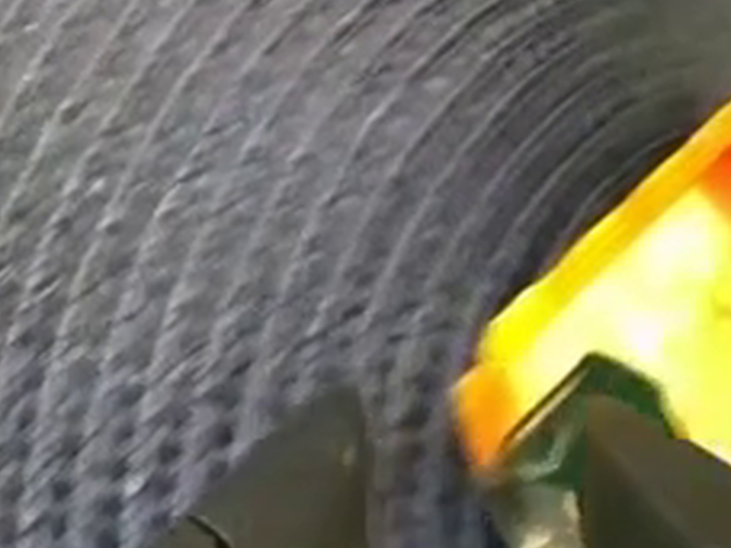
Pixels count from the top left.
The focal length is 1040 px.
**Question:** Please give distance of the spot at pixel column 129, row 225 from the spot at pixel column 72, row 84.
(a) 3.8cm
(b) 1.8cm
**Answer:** b

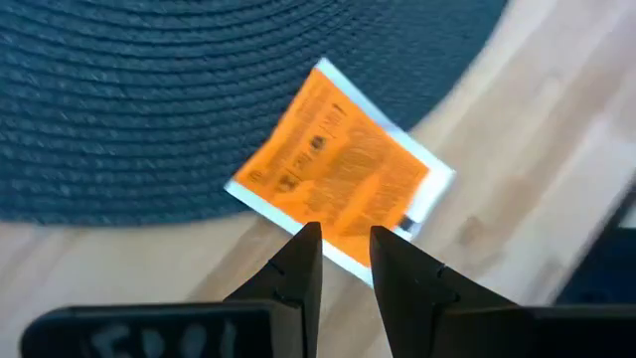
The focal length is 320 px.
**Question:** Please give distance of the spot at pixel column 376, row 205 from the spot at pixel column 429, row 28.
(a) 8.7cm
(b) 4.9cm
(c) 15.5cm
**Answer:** a

